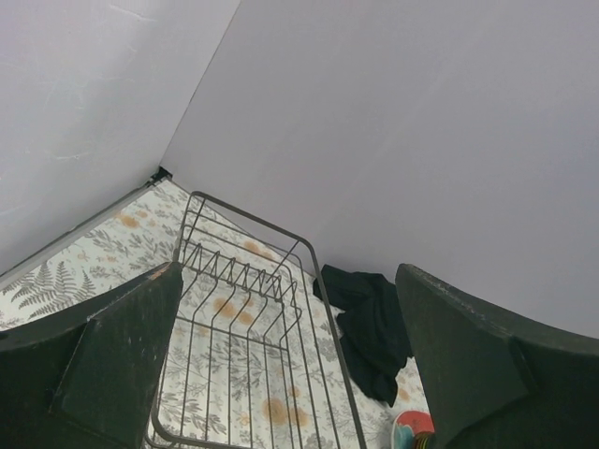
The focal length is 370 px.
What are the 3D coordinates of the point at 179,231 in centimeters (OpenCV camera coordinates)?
(-20.9, 0.7, 67.9)

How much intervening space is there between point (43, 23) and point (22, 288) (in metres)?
0.309

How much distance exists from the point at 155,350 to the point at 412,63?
68.3 centimetres

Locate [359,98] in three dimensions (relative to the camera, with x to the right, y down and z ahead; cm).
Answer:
(12.9, -24.6, 69.7)

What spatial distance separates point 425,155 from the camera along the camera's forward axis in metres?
0.723

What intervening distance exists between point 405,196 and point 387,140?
0.126 metres

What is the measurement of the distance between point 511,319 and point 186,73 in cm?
66.5

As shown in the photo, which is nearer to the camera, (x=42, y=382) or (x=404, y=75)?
(x=42, y=382)

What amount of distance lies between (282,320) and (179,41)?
48.9 centimetres

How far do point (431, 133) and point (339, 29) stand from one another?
258 mm

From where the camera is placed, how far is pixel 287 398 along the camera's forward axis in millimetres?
549

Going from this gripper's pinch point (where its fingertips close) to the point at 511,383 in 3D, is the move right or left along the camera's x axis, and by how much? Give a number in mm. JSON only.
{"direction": "right", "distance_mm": 45}

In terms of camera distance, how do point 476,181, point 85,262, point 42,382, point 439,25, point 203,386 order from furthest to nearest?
point 476,181 > point 439,25 > point 85,262 > point 203,386 > point 42,382

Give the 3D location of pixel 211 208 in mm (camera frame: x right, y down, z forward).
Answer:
(-185, -46, 849)

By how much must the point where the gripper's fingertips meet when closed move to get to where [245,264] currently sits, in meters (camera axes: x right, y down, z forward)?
(-0.091, 0.055, 0.586)

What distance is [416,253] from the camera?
0.818 meters

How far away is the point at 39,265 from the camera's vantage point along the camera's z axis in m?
0.479

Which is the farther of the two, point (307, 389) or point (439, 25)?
point (439, 25)

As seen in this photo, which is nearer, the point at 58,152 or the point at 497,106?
the point at 58,152

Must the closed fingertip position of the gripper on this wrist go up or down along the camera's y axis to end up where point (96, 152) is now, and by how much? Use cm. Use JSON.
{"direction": "up", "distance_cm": 12.4}

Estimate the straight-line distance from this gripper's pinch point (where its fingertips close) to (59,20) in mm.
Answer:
323

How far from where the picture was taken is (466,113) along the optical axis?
67.8cm

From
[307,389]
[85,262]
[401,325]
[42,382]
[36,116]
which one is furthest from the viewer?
[401,325]

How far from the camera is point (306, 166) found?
77.3 cm

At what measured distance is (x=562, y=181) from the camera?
701mm

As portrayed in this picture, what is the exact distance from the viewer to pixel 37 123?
0.365 m

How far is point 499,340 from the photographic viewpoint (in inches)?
3.02
